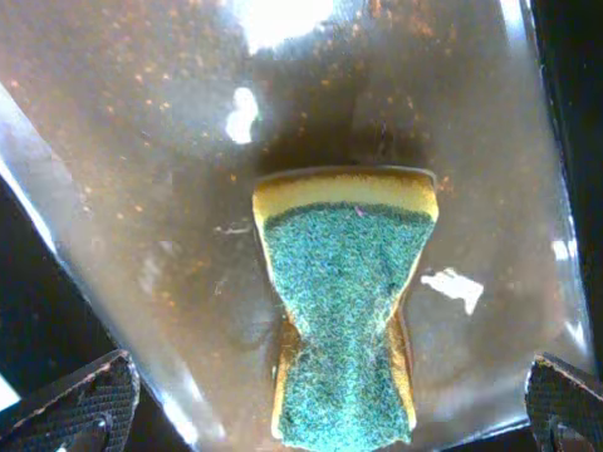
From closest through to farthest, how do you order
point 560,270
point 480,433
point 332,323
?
1. point 332,323
2. point 560,270
3. point 480,433

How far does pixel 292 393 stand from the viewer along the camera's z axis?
0.427ft

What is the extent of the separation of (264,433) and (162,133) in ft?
0.434

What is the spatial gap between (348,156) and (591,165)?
0.249 ft

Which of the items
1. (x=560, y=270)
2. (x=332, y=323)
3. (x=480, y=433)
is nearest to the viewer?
(x=332, y=323)

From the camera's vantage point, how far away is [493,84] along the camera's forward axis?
125 millimetres

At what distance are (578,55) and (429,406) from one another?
0.470 ft

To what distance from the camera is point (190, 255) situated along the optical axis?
15.0 centimetres

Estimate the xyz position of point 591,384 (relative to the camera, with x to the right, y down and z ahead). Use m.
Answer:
(0.053, 0.029, 0.071)

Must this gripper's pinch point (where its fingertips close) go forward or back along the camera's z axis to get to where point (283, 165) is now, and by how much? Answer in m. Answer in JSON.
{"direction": "forward", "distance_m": 0.042}

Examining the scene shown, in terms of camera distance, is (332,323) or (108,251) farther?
(108,251)

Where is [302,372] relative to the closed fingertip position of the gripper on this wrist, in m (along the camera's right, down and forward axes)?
(-0.006, 0.011, 0.032)

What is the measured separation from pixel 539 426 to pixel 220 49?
0.131 metres

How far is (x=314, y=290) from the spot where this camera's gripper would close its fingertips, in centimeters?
2.8

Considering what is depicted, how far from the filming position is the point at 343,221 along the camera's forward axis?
0.363 ft

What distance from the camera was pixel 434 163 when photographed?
0.135m

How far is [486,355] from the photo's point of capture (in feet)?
0.532

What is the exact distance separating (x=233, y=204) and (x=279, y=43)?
5.4cm

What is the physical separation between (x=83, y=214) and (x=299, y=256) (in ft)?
0.267

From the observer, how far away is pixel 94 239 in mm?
149

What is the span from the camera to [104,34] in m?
0.124

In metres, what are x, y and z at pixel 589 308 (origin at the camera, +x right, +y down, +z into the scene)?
(0.112, 0.032, 0.150)

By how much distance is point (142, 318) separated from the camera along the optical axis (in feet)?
0.524

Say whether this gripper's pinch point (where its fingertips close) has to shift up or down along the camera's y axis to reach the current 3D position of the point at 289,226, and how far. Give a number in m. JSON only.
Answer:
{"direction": "up", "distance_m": 0.034}

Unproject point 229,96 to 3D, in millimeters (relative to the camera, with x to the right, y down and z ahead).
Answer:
(-22, -41, 130)

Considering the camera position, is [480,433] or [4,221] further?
[480,433]
